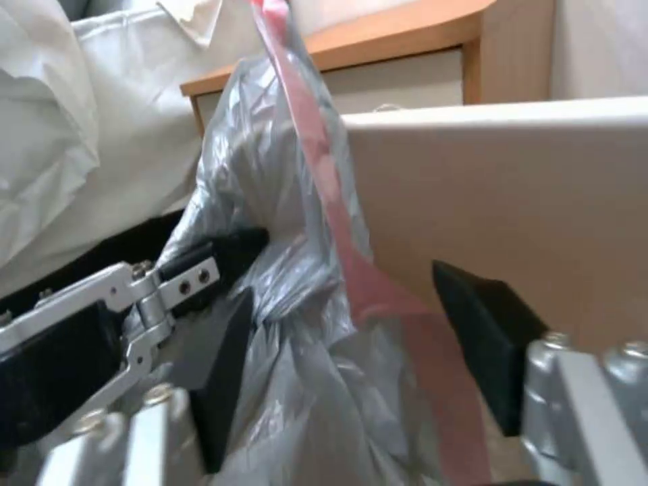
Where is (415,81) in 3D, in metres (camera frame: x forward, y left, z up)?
(0.246, -0.069, 0.093)

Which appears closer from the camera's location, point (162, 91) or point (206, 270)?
point (206, 270)

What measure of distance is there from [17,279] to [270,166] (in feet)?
1.321

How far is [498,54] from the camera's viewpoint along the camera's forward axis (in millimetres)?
245

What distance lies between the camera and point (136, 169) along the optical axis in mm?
459

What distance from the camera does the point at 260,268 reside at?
14.6 centimetres

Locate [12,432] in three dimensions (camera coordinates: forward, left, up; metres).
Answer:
(0.104, 0.101, -0.046)

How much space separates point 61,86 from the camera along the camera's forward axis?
33.1 centimetres

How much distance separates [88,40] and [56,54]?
0.107m

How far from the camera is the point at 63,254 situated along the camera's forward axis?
0.406 m

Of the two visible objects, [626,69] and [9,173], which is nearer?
[9,173]

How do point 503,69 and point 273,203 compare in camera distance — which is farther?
point 503,69

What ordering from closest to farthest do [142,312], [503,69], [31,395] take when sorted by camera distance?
[31,395] → [142,312] → [503,69]

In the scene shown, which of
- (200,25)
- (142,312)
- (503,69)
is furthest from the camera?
(200,25)

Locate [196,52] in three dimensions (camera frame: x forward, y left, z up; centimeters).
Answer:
(52.3, 20.5, 23.3)

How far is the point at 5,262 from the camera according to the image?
351mm

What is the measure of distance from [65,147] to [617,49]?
66.8cm

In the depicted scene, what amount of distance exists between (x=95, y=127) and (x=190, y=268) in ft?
1.058

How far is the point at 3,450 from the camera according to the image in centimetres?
10.5

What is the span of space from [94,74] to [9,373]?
425 mm

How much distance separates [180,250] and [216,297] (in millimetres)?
24

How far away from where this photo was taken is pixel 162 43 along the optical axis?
1.602ft

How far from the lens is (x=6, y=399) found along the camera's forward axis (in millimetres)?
104
